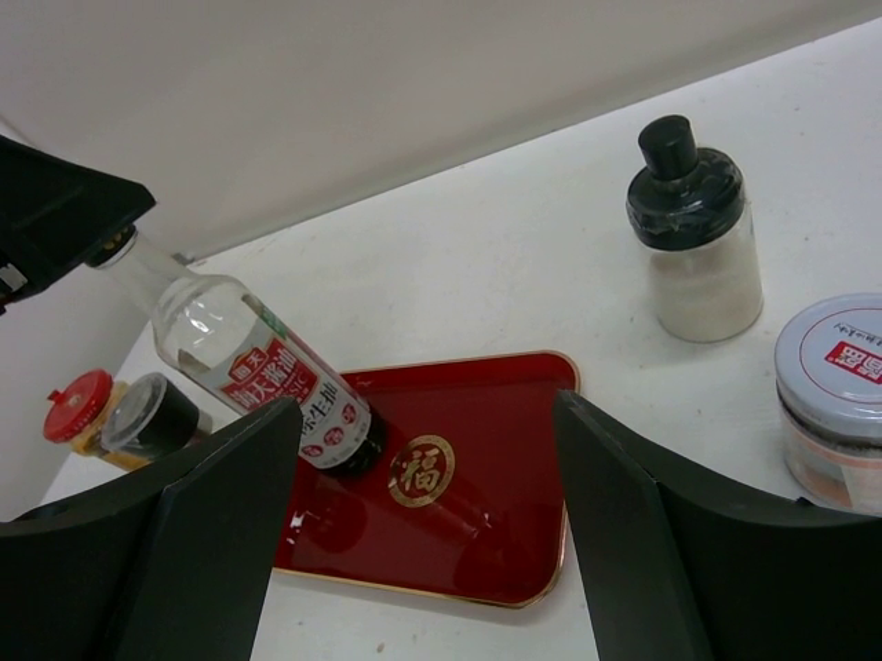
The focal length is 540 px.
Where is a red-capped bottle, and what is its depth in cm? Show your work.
Position in the image: (76, 405)
Edge pixels: (88, 454), (114, 381)
Apparent size = √((114 − 88)² + (454 − 381)²) = 77 px
Actual size ≈ 6.0 cm
Depth = focal length × actual size / apparent size = 540 × 6.0 / 77 = 42.1 cm
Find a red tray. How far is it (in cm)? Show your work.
Position in the image: (510, 456)
Edge pixels: (414, 589), (451, 361)
Apparent size = √((451 − 414)² + (589 − 361)²) = 231 px
Actual size ≈ 16.4 cm
Depth = focal length × actual size / apparent size = 540 × 16.4 / 231 = 38.3 cm
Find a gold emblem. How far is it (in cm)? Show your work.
Position in the image: (423, 473)
Edge pixels: (396, 502), (447, 442)
Apparent size = √((447 − 396)² + (502 − 442)²) = 79 px
Actual size ≈ 5.6 cm
Depth = focal length × actual size / apparent size = 540 × 5.6 / 79 = 38.3 cm
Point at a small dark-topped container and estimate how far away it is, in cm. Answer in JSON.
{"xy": [153, 417], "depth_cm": 37.0}
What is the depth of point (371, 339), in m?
0.51
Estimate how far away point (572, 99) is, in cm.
57.9
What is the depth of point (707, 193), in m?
0.27
